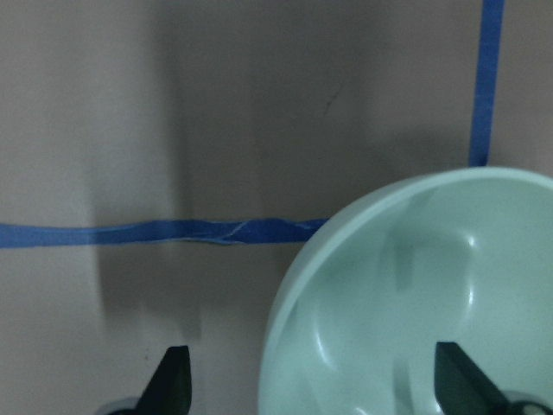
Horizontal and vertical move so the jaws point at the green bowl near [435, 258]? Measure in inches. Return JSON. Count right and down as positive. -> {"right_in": 2, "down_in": -1}
